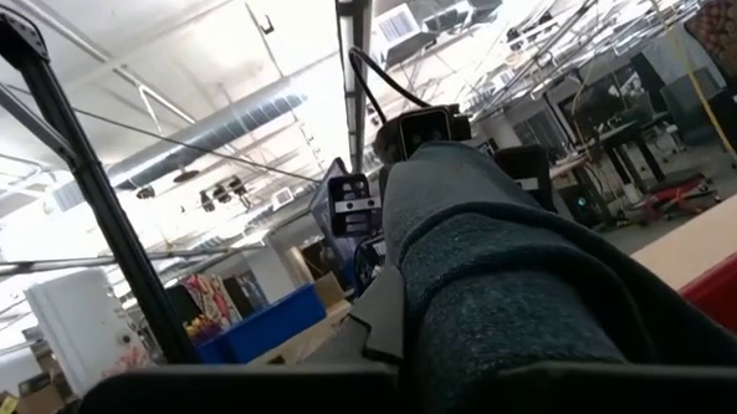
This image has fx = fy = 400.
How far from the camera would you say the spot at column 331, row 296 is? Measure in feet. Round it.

Approximately 8 feet

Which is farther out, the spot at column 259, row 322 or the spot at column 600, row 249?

The spot at column 259, row 322

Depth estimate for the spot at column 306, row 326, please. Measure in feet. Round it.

Approximately 7 feet

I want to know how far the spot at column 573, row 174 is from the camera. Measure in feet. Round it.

Approximately 13 feet

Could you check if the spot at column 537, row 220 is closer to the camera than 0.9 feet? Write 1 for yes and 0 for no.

1

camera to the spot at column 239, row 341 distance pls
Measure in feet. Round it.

Approximately 7 feet

